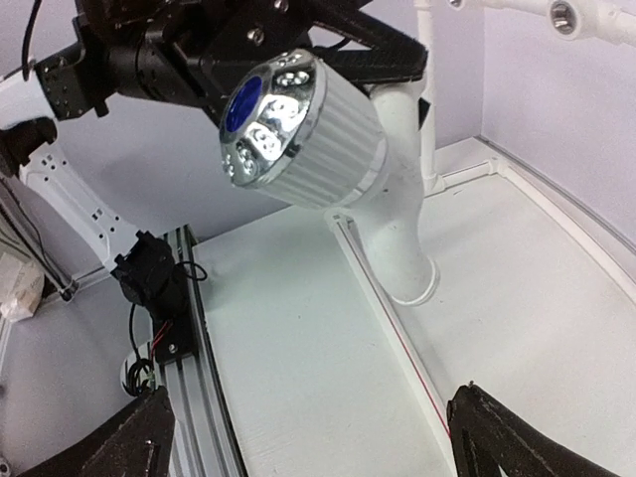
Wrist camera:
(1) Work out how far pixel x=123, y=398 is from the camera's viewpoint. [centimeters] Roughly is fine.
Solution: 44 centimeters
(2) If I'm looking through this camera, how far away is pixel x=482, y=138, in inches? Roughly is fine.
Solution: 30 inches
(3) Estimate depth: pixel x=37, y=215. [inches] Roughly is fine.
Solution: 21 inches
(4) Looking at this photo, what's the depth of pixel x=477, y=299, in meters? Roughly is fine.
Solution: 0.46 meters
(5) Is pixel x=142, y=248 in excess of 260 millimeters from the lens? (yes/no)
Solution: yes
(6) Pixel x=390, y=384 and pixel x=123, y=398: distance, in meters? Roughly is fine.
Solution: 0.40 meters
